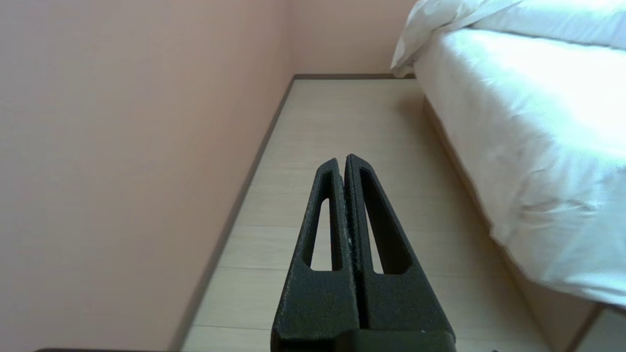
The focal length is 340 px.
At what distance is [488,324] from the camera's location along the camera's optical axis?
2.736ft

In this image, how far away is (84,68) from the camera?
0.508m

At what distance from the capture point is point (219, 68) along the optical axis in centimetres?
107.0

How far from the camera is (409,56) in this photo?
1.602 m

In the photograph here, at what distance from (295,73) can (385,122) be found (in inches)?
40.57

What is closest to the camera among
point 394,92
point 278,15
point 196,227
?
point 196,227

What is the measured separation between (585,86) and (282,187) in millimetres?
1019

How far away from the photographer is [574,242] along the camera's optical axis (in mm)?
512

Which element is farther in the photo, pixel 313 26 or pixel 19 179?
pixel 313 26

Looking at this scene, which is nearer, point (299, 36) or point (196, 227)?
point (196, 227)

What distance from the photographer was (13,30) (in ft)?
1.302

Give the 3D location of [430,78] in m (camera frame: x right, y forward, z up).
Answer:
(0.465, 1.339, 0.385)

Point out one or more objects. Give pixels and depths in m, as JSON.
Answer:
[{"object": "bed", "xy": [530, 127], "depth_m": 0.568}]

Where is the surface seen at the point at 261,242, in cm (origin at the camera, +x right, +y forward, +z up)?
(-17.0, 111.4, -22.1)

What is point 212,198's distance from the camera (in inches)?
40.50

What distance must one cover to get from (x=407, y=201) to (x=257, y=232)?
1.886ft

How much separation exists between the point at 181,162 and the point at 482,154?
0.700 metres

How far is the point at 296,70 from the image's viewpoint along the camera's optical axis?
104.36 inches
